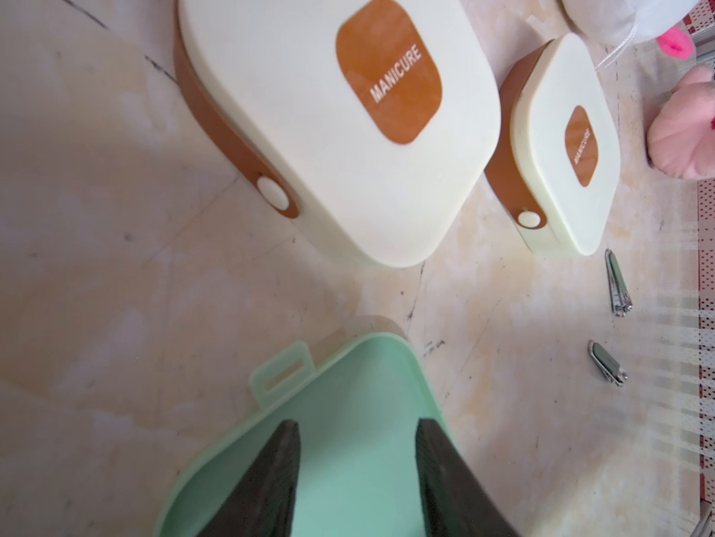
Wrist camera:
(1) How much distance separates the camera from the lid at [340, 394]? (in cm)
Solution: 11.4 centimetres
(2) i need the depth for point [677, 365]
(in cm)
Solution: 40.1 centimetres
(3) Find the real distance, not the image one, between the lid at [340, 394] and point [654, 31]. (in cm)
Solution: 30.1 centimetres
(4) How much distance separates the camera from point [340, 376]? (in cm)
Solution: 11.4 centimetres
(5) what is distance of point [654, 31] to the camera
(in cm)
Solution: 20.5 centimetres
